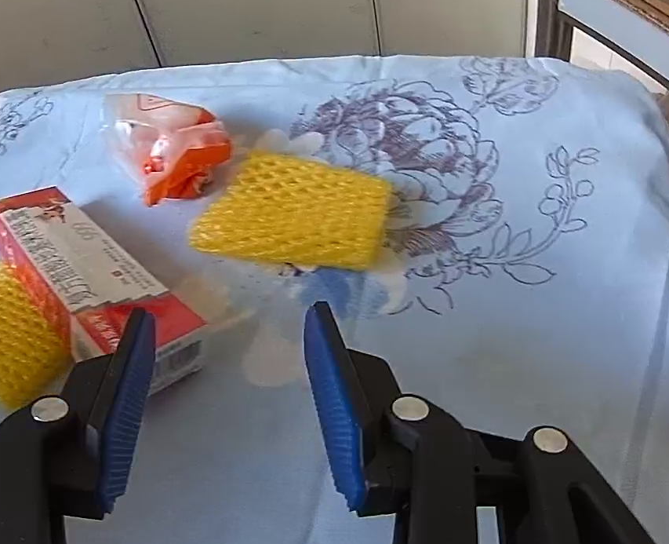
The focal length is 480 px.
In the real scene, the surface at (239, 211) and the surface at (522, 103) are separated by 6 in, point to point.
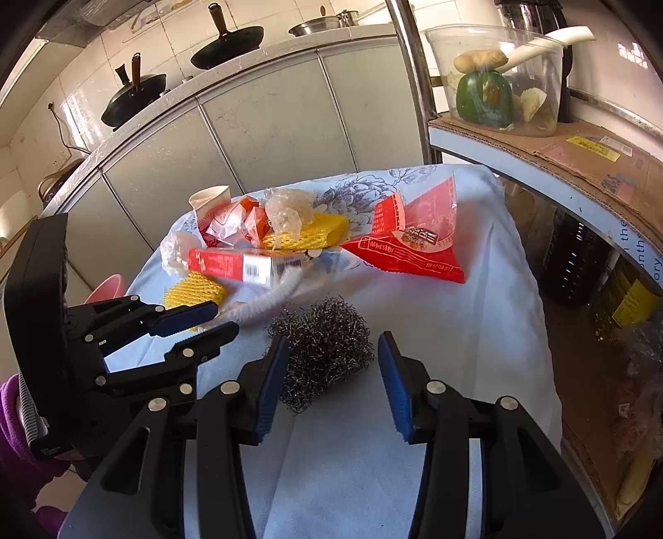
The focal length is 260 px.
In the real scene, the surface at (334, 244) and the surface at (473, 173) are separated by 7 in, point to point.
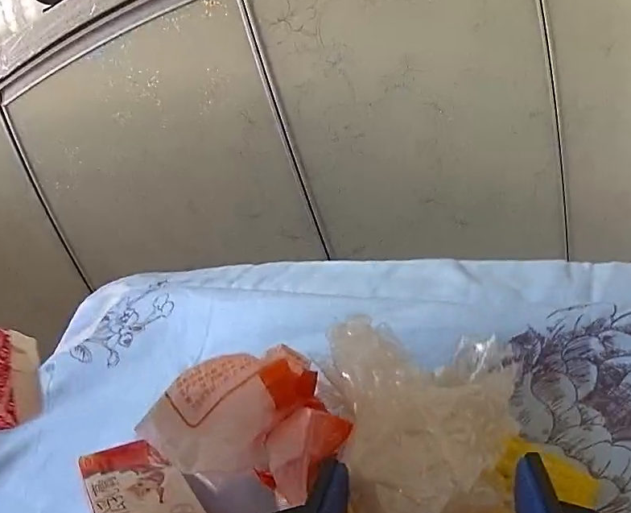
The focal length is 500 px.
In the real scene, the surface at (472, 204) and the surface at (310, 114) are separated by 11 in, point to point.
